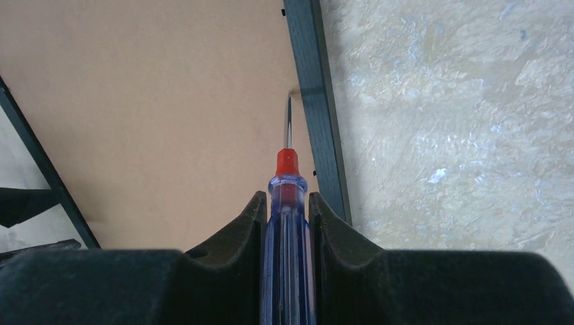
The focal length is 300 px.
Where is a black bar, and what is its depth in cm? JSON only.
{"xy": [317, 96], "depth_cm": 20.5}
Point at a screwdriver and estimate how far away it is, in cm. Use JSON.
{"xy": [288, 282], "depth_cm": 10.7}
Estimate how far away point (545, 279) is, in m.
0.032
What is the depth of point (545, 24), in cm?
17.0
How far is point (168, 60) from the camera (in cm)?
23.1
